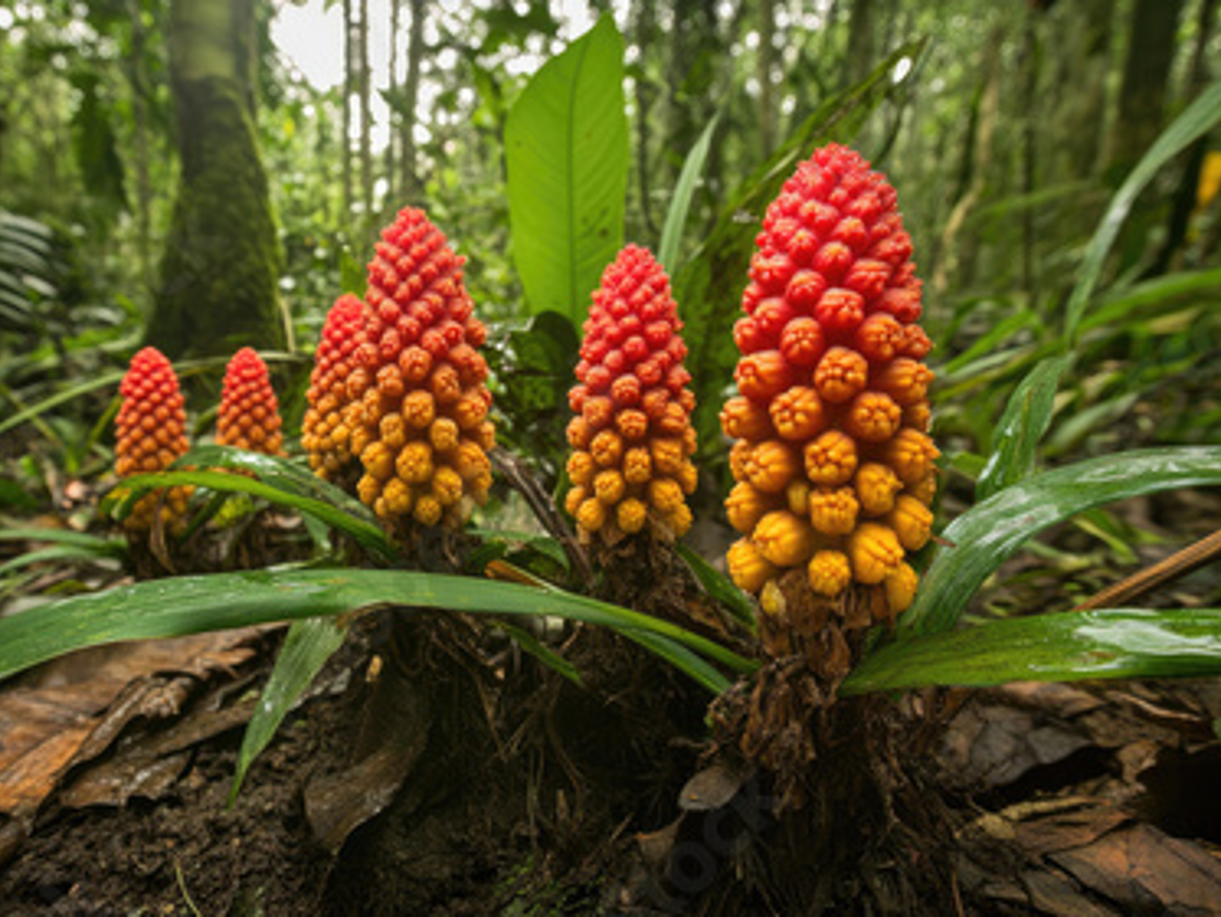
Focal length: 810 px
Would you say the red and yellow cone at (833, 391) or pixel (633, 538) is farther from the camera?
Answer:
pixel (633, 538)
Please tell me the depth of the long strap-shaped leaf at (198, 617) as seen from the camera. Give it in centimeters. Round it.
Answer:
18
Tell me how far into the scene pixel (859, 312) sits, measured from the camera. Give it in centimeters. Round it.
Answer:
19
